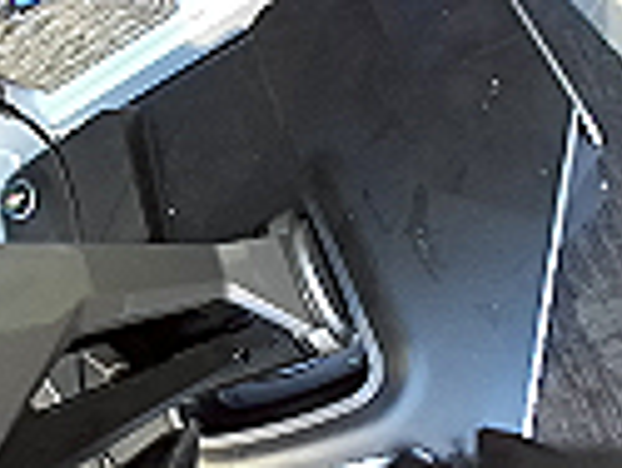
<question>Distance of the surface at x=181, y=22 relative to the surface at x=231, y=256?
A: 12.8 cm
B: 27.8 cm
C: 5.9 cm
D: 60.5 cm</question>
<answer>D</answer>
<question>is the surface at x=529, y=201 nearer to camera compared to the surface at x=181, y=22
A: No
B: Yes</question>
<answer>B</answer>
<question>depth of the surface at x=231, y=256
A: 26.2 cm
B: 93.9 cm
C: 49.6 cm</question>
<answer>A</answer>
<question>depth of the surface at x=465, y=321
A: 15.5 cm
B: 37.1 cm
C: 24.0 cm</question>
<answer>B</answer>
<question>What distance separates the surface at x=97, y=216 from the camera?
A: 108.9 cm
B: 50.5 cm
C: 234.5 cm</question>
<answer>B</answer>
<question>Given the surface at x=87, y=27 and the surface at x=246, y=216, return the one farther from the camera.
A: the surface at x=246, y=216
B: the surface at x=87, y=27</question>
<answer>B</answer>
